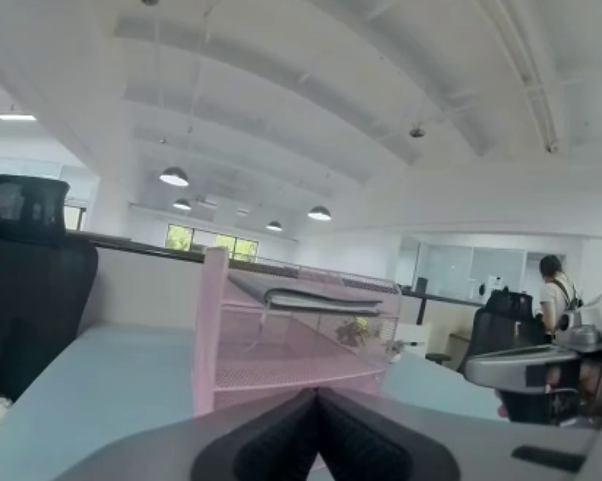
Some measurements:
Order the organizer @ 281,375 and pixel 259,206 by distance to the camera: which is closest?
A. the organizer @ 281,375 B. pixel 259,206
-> A
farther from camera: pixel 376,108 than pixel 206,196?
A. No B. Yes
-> A
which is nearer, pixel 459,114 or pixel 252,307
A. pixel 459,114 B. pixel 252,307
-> B
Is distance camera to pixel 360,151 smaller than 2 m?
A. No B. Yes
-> A
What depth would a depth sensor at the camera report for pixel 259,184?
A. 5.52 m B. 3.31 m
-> A
